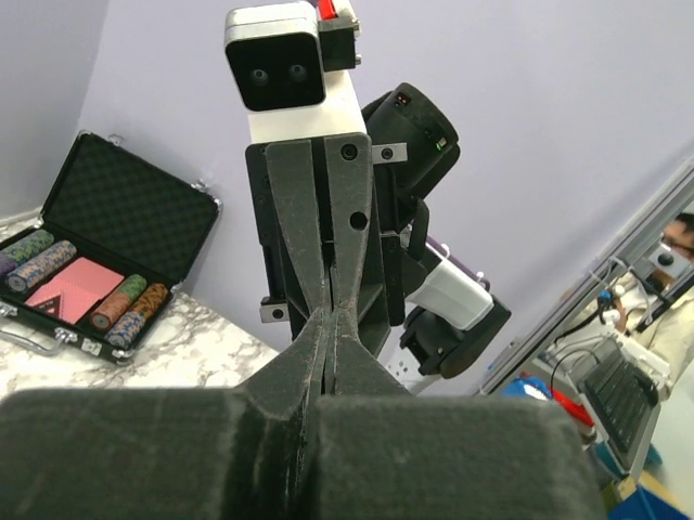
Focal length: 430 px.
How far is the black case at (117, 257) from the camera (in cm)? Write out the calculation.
Actual span: about 29.4 cm
Edges: (42, 217), (177, 289)
Span in pixels = sqrt((177 - 42)^2 + (289 - 217)^2) = 153 px
Depth = focal length * actual span / span in pixels = 430 * 29.4 / 153 = 82.6 cm
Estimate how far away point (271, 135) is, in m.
0.214
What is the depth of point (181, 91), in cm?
82.8
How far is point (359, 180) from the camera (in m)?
0.192
